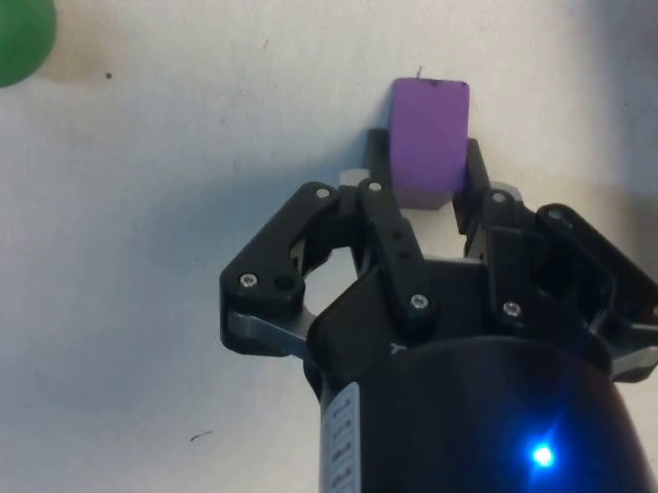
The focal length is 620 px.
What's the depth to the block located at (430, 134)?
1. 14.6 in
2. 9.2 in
2

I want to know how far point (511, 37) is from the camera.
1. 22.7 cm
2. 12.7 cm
1

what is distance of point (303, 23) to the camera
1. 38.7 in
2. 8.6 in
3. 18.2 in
2

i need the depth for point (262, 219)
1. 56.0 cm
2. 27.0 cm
2

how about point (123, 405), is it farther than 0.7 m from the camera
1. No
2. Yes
1

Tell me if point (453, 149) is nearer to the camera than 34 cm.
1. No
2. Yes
2

